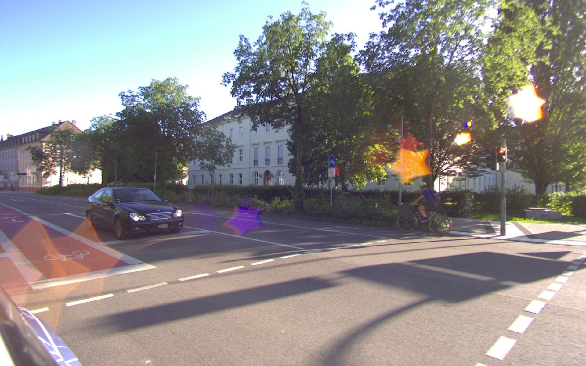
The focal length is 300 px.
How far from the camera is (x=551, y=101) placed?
64.3ft

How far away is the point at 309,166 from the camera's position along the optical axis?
24402 mm

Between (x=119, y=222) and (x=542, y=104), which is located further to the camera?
(x=542, y=104)

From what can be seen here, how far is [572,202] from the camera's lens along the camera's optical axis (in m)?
18.2

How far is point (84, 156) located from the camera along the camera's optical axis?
36.8m

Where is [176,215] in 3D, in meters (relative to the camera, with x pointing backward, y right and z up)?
(-8.93, -3.29, -0.94)

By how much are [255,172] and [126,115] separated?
26.9m

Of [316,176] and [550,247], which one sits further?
[316,176]

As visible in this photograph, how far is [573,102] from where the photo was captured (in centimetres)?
1917

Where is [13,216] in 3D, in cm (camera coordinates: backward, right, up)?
(-1429, -1290, -159)

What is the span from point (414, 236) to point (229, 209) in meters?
13.3

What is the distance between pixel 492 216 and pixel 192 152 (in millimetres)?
22721

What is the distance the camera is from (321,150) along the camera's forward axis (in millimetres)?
24021

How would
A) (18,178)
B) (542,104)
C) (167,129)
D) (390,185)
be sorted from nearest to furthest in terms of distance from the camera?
(542,104), (167,129), (390,185), (18,178)

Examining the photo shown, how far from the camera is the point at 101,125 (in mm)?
35573

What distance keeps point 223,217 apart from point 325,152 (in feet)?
27.8

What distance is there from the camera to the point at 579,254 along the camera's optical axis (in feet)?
23.1

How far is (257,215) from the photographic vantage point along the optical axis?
667 inches

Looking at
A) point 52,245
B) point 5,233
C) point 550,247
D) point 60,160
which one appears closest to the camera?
point 52,245

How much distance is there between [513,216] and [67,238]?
762 inches

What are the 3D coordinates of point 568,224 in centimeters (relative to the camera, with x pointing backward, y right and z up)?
(-1347, 1238, -183)

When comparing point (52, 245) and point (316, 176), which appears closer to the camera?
point (52, 245)

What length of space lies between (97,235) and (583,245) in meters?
14.0
